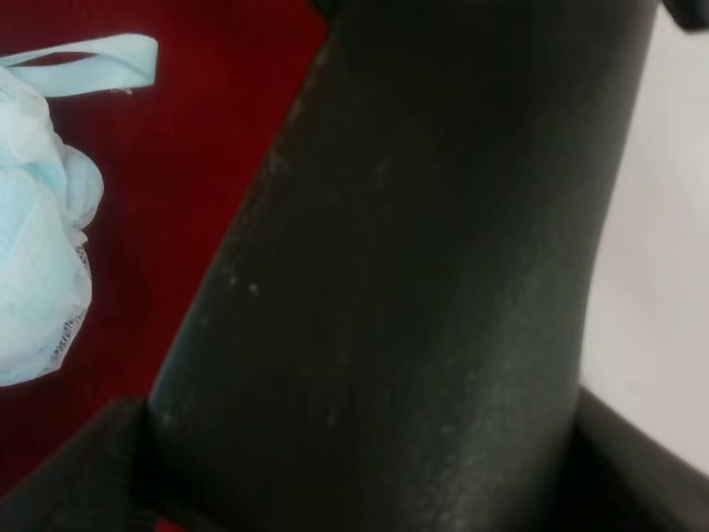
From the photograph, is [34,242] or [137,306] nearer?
[34,242]

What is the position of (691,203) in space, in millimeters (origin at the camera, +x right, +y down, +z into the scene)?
(174, -40, 361)

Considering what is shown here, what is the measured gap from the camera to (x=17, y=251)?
0.660 feet

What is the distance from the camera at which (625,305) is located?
376mm

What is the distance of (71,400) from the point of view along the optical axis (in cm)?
28.4

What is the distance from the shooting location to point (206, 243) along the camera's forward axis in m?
0.33

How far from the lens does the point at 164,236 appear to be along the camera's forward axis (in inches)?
12.63

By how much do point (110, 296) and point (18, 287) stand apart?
103mm

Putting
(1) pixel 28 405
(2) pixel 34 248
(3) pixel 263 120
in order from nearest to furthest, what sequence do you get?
(2) pixel 34 248 < (1) pixel 28 405 < (3) pixel 263 120

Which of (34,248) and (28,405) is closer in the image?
(34,248)

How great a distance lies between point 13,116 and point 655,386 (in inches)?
13.05

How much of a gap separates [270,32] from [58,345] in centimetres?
20.4

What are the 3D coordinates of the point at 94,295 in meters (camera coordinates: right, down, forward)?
(-0.117, 0.007, 0.302)

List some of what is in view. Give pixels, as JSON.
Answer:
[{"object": "case", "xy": [421, 278]}]

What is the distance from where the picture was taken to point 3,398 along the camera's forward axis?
0.27 metres

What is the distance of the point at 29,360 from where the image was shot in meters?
0.22

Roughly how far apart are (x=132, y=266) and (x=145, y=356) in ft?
0.14

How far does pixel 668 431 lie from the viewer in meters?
0.38
